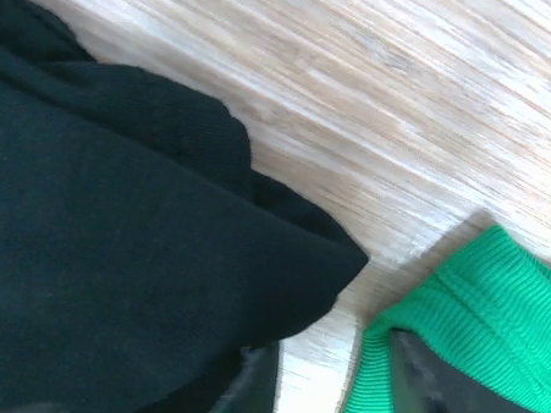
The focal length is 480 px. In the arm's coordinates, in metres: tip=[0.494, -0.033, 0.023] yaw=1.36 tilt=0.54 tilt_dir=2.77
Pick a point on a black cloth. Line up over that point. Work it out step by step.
Black cloth: at (128, 253)
Going straight down, the gripper lands at: (335, 320)
Offset right in the picture ≈ -0.055 m
Offset up in the picture ≈ 0.030 m
Picture right, in the arm's axes = (cos(yaw), sin(yaw)) = (cos(1.36), sin(1.36)) = (0.209, 0.978)
Picture up, in the arm's axes = (-sin(yaw), cos(yaw)) = (-0.978, 0.209)
Move = offset right · picture right + offset up · picture up = -0.055 · (0.209, 0.978) + 0.030 · (-0.978, 0.209) = (-0.041, -0.048) m
New position = tip + move = (0.494, -0.033) + (-0.041, -0.048) = (0.453, -0.081) m
Distance to move = √((-0.041)² + (-0.048)²) = 0.063 m
Lined up before the move (within 0.02 m)? 0.063 ≥ 0.02, so no
